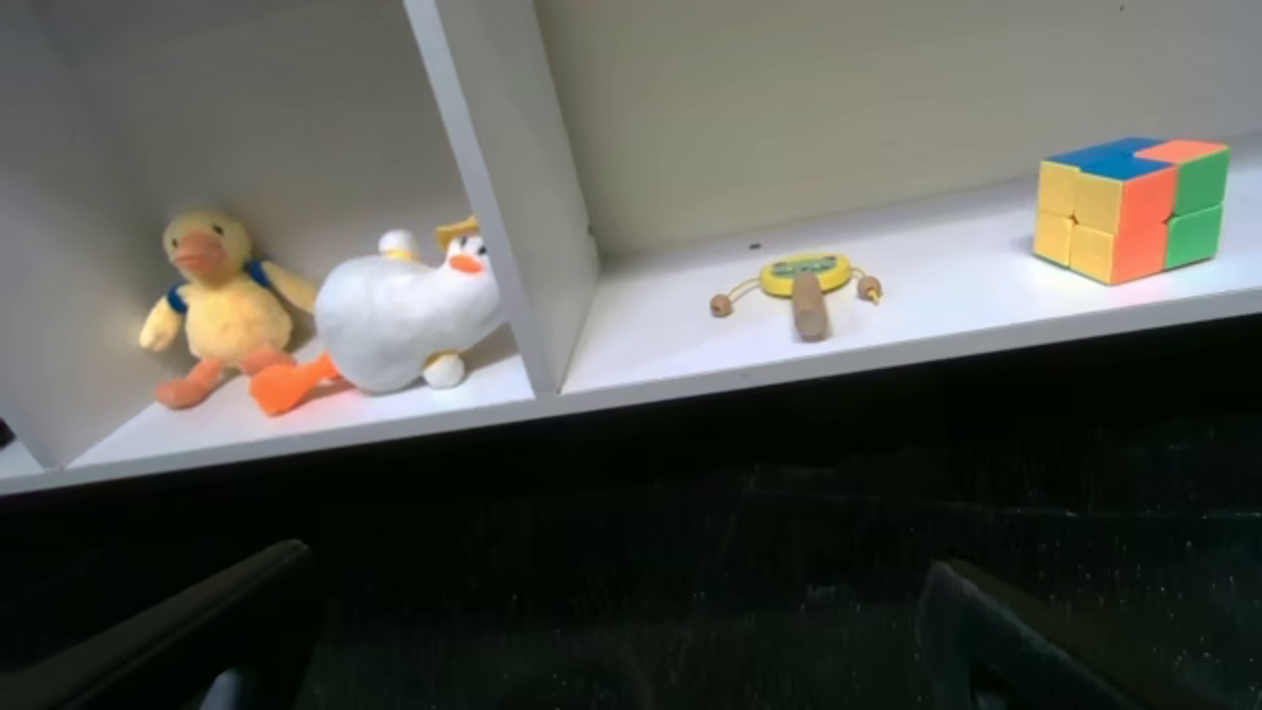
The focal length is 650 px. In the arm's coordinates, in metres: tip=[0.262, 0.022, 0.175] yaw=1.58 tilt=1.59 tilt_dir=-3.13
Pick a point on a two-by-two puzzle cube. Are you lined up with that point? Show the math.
Two-by-two puzzle cube: at (1132, 190)
Where the gripper would land, going straight down: below the image
Error right in the image ≈ 0.208 m
Error up in the image ≈ 0.207 m
Image right, in the arm's axes = (cos(yaw), sin(yaw)) = (cos(1.58), sin(1.58)) = (-0.009, 1.000)
Image up, in the arm's axes = (-sin(yaw), cos(yaw)) = (-1.000, -0.009)
Move = error right × image right + error up × image up = 0.208 × (-0.009, 1.000) + 0.207 × (-1.000, -0.009) = (-0.209, 0.206) m
New position = tip + move = (0.262, 0.022) + (-0.209, 0.206) = (0.053, 0.228) m
Distance to move = √((-0.209)² + 0.206²) = 0.293 m
Lined up (within 0.02 m)? 0.293 ≥ 0.02, so no
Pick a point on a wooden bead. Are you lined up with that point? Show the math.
Wooden bead: at (720, 304)
Where the gripper would land, going straight down: below the image
Error right in the image ≈ 0.028 m
Error up in the image ≈ 0.260 m
Image right, in the arm's axes = (cos(yaw), sin(yaw)) = (cos(1.58), sin(1.58)) = (-0.009, 1.000)
Image up, in the arm's axes = (-sin(yaw), cos(yaw)) = (-1.000, -0.009)
Move = error right × image right + error up × image up = 0.028 × (-0.009, 1.000) + 0.260 × (-1.000, -0.009) = (-0.260, 0.026) m
New position = tip + move = (0.262, 0.022) + (-0.260, 0.026) = (0.002, 0.048) m
Distance to move = √((-0.260)² + 0.026²) = 0.261 m
Lined up (within 0.02 m)? 0.261 ≥ 0.02, so no
